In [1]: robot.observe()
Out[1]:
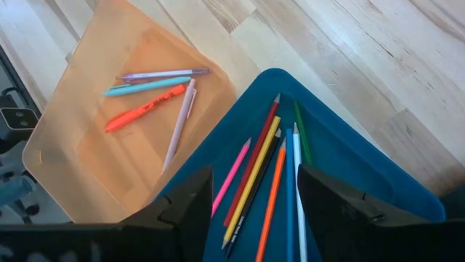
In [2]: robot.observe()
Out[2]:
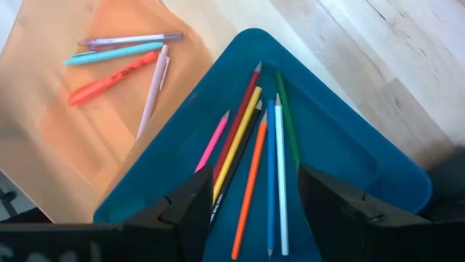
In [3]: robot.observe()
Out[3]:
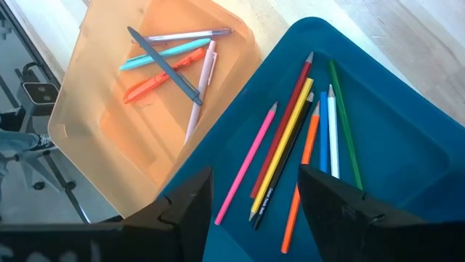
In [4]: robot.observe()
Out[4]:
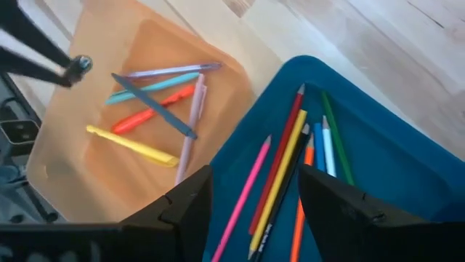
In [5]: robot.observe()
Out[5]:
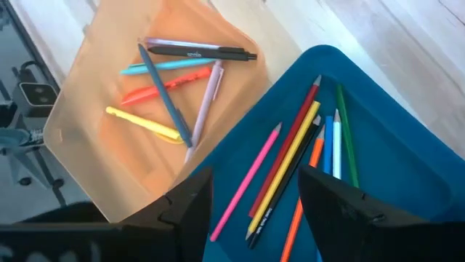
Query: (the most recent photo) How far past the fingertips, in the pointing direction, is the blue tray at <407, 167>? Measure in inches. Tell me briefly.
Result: The blue tray at <407, 167>: 3.8 inches.
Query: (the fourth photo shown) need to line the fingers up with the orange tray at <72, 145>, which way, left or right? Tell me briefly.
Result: Left, as far as I can tell.
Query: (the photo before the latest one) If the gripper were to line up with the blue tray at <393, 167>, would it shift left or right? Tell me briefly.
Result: I'd say right.
